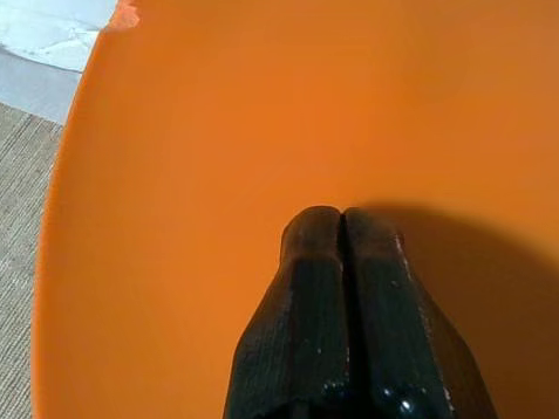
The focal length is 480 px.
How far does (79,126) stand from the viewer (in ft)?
0.442

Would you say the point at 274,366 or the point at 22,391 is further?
the point at 22,391

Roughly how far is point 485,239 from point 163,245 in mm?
74

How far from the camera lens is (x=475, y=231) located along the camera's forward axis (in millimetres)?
96

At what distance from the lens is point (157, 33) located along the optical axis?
0.141m

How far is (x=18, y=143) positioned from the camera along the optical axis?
0.538 ft

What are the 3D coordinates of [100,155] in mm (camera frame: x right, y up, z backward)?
(-48, 15, -128)

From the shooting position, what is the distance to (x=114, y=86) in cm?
13.7

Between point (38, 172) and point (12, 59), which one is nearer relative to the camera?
point (38, 172)

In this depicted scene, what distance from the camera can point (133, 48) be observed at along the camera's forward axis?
142 mm

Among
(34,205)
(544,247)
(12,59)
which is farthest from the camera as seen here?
(12,59)

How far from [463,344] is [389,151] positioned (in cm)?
5.5

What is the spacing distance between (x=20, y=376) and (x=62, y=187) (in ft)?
0.159

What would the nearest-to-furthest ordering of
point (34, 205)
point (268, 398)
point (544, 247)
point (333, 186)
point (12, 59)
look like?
point (268, 398) < point (544, 247) < point (333, 186) < point (34, 205) < point (12, 59)

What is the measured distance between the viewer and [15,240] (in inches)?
5.64

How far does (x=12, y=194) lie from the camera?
0.153 m

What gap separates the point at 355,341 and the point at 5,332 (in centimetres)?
10.7

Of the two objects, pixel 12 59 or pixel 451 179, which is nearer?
pixel 451 179

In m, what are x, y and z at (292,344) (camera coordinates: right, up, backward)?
(0.002, -0.017, -0.061)

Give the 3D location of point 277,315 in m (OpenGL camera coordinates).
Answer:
(0.000, -0.015, -0.067)

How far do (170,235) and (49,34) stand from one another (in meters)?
0.129

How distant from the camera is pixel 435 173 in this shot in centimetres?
10.5

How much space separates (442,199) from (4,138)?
0.149m
